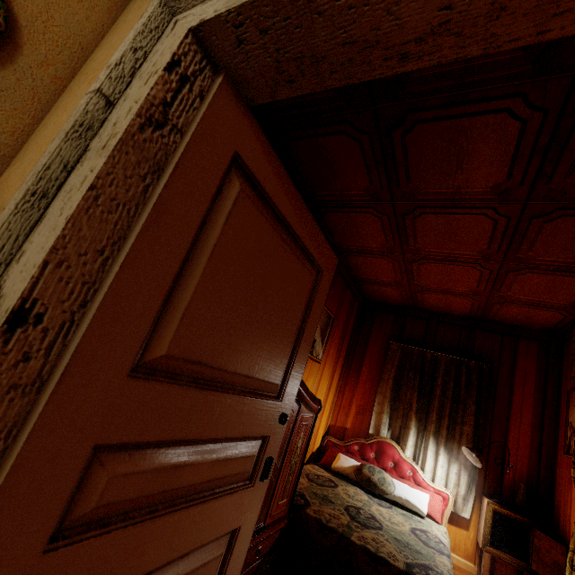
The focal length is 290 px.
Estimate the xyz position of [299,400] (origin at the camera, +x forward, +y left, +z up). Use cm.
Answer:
(196, -8, -77)

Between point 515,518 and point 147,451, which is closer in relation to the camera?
point 147,451

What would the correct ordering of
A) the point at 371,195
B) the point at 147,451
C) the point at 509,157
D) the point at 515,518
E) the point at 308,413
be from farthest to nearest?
the point at 515,518, the point at 371,195, the point at 308,413, the point at 509,157, the point at 147,451

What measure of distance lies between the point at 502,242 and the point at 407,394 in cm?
233

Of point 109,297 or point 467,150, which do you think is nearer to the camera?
point 109,297

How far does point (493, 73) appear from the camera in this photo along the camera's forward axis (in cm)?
128

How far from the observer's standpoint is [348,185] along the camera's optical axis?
2279 mm

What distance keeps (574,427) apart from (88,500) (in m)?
3.88

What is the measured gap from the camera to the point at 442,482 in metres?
3.34

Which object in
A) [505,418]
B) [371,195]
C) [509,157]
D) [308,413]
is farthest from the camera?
[505,418]

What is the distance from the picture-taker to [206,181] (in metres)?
0.79

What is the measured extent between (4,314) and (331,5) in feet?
2.83

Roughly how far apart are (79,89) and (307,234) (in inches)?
38.0

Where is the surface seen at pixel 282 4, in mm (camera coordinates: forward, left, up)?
(608, 10, 597)

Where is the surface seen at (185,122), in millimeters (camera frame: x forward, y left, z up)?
(749, 265, 429)

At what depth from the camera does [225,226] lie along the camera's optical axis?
88 centimetres

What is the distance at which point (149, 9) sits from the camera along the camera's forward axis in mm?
801

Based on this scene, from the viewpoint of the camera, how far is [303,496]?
242 cm

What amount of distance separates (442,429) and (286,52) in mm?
4120

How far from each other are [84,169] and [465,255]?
288 cm

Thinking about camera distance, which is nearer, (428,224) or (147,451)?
(147,451)

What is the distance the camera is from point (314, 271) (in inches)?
58.0

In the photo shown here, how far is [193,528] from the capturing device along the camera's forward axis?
96 cm
